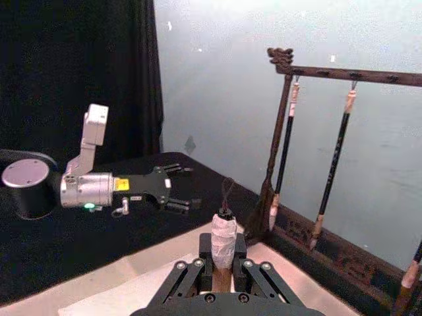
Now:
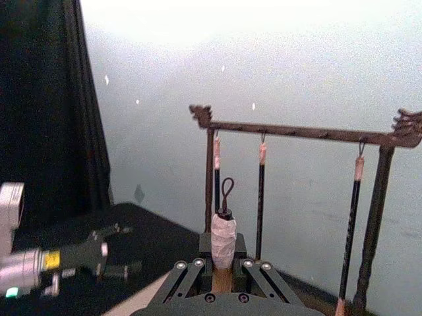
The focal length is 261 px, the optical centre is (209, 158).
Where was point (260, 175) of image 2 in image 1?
[342, 124]
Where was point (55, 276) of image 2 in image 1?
[125, 199]
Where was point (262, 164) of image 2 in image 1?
[347, 113]
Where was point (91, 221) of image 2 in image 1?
[145, 164]
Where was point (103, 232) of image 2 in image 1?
[166, 168]
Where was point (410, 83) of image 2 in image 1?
out of view
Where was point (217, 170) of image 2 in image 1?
[291, 117]
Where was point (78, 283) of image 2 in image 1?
[136, 214]
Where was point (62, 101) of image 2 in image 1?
[125, 45]
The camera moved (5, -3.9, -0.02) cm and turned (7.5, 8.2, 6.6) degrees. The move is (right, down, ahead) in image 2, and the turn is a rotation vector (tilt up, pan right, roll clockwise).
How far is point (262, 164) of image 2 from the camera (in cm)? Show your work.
Same point in image 1: (347, 113)
Lens distortion: small
With the camera's turn undone = (347, 113) rotated by (-7.5, -8.2, -6.6) degrees = (297, 137)
Disparity in x = 297 - 262 = 35 px
Pixels from centre = 297 - 209 = 88 px
Depth = (focal length * move right - pixels from centre * move ahead) / disparity = (261 * 5 - 88 * (-0.02)) / 35 = (1305 - (-1.76)) / 35 = 1306.76 / 35 = 37.3 cm
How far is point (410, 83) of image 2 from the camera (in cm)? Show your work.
Same point in image 1: out of view, so can't triangulate
Estimated depth ~ 36.8 cm
